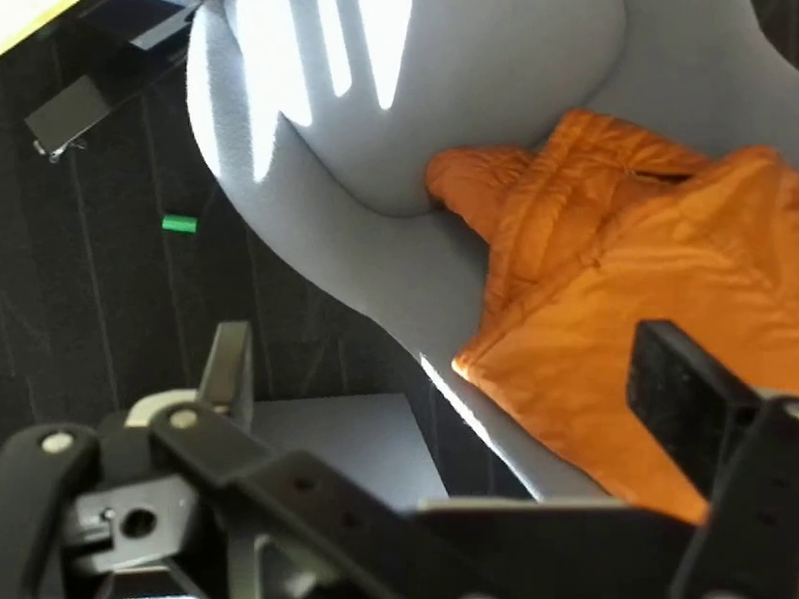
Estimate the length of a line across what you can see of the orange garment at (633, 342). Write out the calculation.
Actual size ≈ 33.2 cm
Edges: (551, 448), (779, 157)
Size in pixels = √((779 - 551)² + (448 - 157)²) = 370 px
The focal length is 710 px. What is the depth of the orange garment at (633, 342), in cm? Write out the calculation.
Distance from the camera = focal length × actual size / size in pixels = 710 × 33.2 / 370 = 63.7 cm
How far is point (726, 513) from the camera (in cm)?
8.7
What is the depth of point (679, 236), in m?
0.64
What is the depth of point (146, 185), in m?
1.28
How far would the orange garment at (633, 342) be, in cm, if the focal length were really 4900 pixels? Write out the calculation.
Distance from the camera = focal length × actual size / size in pixels = 4900 × 33.2 / 370 = 439.7 cm
